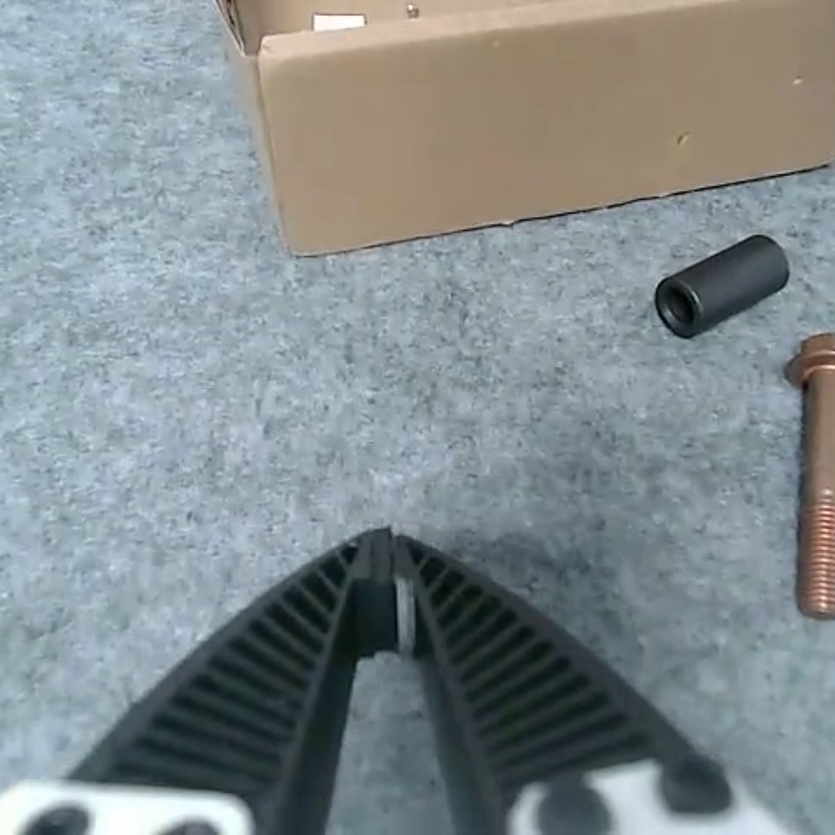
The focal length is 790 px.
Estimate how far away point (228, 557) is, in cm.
18.2
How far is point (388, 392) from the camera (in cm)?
20.1
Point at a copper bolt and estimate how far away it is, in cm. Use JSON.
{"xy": [825, 479], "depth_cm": 18.3}
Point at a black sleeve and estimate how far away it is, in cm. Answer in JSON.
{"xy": [721, 282], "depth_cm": 20.1}
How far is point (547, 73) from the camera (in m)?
0.183
